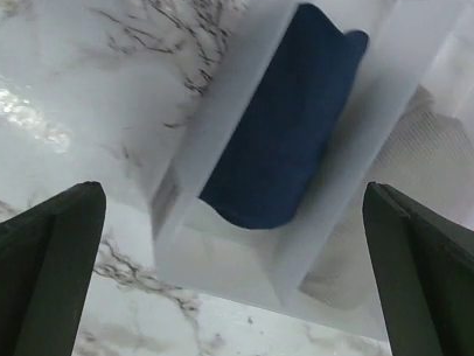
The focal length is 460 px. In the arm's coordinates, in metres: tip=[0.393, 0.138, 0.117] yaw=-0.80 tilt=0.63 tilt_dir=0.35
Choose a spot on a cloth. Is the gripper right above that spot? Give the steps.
Cloth: at (271, 156)
Going straight down, the gripper lands at: (185, 117)
Offset right in the image: about 0.031 m
Offset up in the image: about -0.009 m
Image right, in the arm's axes = (cos(yaw), sin(yaw)) = (cos(-0.80), sin(-0.80)) = (0.697, -0.717)
Image up, in the arm's axes = (-sin(yaw), cos(yaw)) = (0.717, 0.697)
Move = offset right * image right + offset up * image up = 0.031 * (0.697, -0.717) + (-0.009) * (0.717, 0.697) = (0.015, -0.028) m
Target = tip + move = (0.393, 0.138) + (0.015, -0.028) = (0.408, 0.110) m
Length of the move = sqrt(0.015^2 + (-0.028)^2) = 0.032 m
Lined up (within 0.02 m)? 0.032 >= 0.02, so no
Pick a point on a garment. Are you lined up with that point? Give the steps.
Garment: at (427, 154)
Going straight down, the gripper lands at: (185, 117)
Offset right in the image: about 0.106 m
Offset up in the image: about -0.011 m
Image right, in the arm's axes = (cos(yaw), sin(yaw)) = (cos(-0.80), sin(-0.80)) = (0.697, -0.717)
Image up, in the arm's axes = (-sin(yaw), cos(yaw)) = (0.717, 0.697)
Move = offset right * image right + offset up * image up = 0.106 * (0.697, -0.717) + (-0.011) * (0.717, 0.697) = (0.066, -0.084) m
Target = tip + move = (0.393, 0.138) + (0.066, -0.084) = (0.459, 0.054) m
Length of the move = sqrt(0.066^2 + (-0.084)^2) = 0.107 m
Lined up (within 0.02 m)? 0.107 >= 0.02, so no
